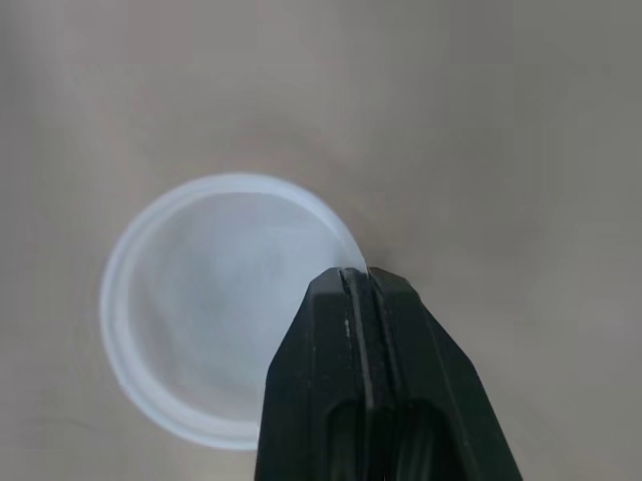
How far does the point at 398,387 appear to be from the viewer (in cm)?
5.8

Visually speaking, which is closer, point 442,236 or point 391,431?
point 391,431

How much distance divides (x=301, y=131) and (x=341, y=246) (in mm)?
33

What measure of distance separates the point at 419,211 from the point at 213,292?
0.059 m

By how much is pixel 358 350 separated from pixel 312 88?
0.242 ft

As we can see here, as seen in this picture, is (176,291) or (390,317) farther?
(176,291)

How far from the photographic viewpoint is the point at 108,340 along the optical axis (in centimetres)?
10.3

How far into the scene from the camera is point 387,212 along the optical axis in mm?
105

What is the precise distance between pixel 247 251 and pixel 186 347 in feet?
0.098

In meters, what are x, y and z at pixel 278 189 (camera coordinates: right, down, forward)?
(-0.011, -0.013, 0.100)

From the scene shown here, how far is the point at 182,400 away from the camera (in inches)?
3.98

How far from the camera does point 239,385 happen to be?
10.5 centimetres

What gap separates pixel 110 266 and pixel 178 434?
5.0 cm

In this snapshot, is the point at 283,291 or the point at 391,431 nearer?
the point at 391,431

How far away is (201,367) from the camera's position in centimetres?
10.4

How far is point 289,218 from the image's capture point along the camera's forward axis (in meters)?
0.102

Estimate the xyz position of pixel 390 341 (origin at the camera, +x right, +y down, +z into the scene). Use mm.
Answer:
(11, 16, 63)

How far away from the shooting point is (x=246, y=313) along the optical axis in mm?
106

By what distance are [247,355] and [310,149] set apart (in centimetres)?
5.8

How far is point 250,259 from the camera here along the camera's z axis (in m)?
0.105

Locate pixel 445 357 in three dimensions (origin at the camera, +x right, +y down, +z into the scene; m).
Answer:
(0.020, 0.018, 0.063)
